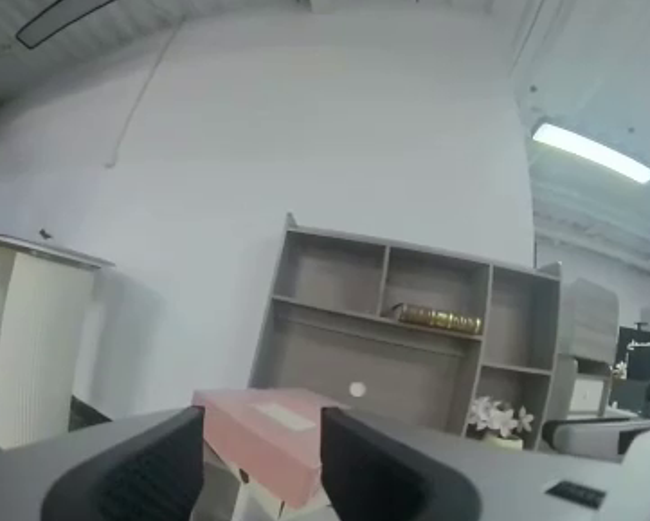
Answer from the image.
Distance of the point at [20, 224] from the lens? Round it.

44 in.

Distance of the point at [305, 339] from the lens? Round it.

34 in.

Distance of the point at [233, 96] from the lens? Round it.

46 in.

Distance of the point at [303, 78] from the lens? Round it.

46 in.

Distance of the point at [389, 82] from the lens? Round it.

44 in.

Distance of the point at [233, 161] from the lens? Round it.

42 in.

